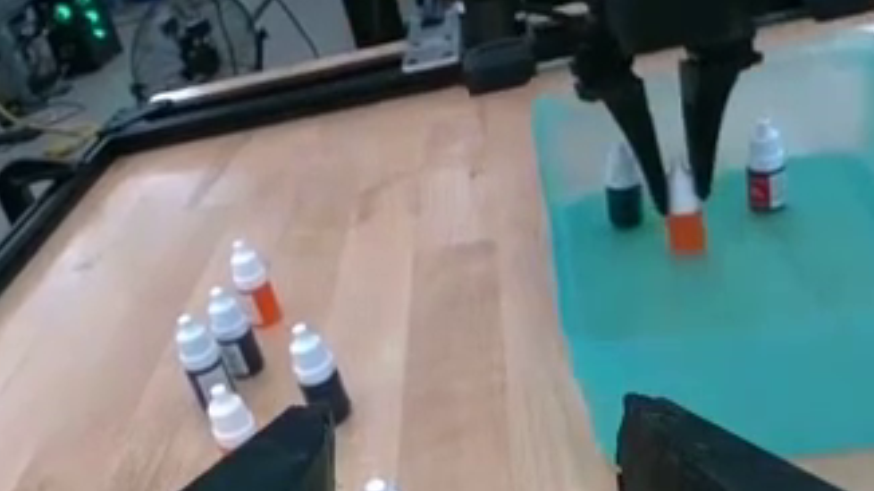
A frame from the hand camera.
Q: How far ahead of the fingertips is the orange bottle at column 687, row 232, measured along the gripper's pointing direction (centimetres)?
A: 32 centimetres.
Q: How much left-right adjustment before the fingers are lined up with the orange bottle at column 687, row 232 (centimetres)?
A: Right: 14 centimetres.
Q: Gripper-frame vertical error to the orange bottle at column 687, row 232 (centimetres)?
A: Down: 7 centimetres.
